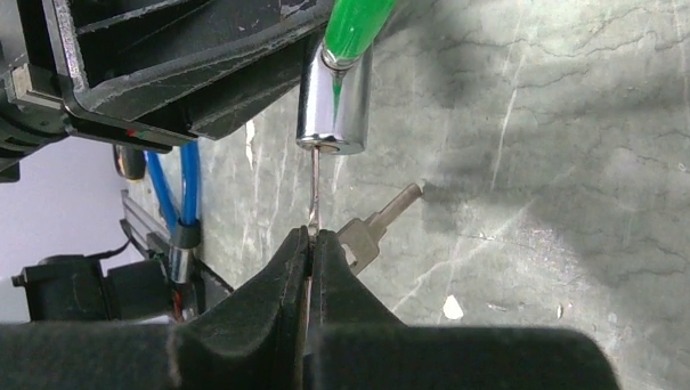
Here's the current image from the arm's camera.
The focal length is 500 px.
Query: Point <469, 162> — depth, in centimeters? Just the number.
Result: 16
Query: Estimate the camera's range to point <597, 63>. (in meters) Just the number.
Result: 0.12
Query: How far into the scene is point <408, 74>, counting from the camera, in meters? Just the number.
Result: 0.17
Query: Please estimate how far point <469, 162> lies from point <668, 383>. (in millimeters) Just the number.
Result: 77
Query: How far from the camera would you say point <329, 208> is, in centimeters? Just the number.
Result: 24
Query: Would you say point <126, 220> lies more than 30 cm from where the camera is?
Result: yes
